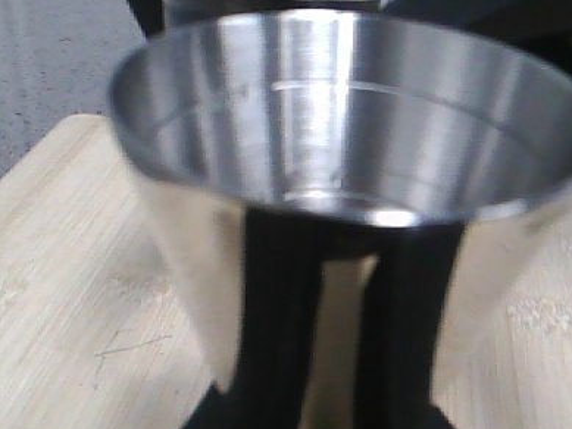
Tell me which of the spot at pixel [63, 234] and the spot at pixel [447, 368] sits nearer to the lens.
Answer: The spot at pixel [447, 368] is closer to the camera.
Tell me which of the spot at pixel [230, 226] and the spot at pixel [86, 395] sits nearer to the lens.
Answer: The spot at pixel [230, 226] is closer to the camera.
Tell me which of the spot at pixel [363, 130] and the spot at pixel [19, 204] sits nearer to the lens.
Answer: The spot at pixel [363, 130] is closer to the camera.
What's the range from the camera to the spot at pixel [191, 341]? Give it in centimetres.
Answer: Approximately 19.9cm.
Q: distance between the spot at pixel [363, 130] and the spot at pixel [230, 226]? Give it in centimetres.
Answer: That's roughly 4.0cm.
